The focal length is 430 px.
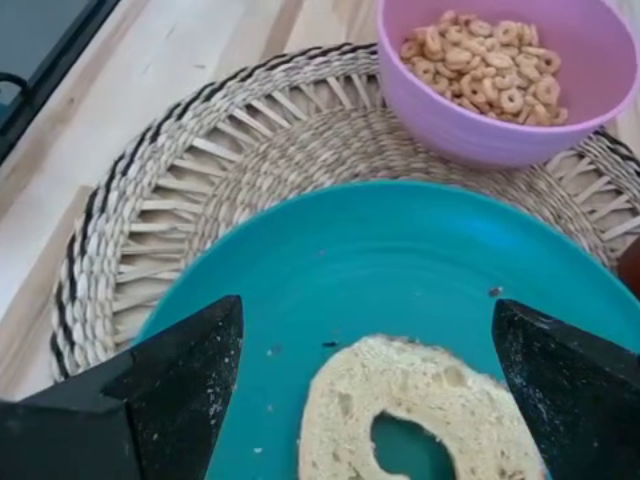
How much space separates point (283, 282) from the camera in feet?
0.75

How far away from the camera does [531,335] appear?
0.09m

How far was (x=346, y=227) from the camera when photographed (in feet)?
0.77

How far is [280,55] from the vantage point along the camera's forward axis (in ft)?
1.06

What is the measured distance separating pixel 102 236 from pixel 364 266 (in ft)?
0.49

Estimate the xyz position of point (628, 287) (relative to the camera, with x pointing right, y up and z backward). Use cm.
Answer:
(16.7, -2.6, -22.9)

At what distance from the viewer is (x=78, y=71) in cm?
31.5

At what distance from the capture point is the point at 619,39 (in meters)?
0.25

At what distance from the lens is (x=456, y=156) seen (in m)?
0.26

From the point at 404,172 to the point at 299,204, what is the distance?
9.2 centimetres

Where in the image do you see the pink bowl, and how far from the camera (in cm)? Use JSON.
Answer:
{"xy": [506, 74], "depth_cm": 26.7}

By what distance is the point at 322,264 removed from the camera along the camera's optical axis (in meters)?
0.23

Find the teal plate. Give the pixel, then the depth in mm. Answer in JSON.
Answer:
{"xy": [339, 260], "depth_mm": 235}

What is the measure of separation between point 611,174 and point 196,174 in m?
0.28

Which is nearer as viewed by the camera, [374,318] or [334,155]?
[374,318]

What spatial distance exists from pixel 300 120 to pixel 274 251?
0.12m

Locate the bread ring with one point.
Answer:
(424, 408)

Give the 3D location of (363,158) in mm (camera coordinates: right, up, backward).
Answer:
(28, 53, -283)

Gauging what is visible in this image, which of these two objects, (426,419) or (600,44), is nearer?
(426,419)
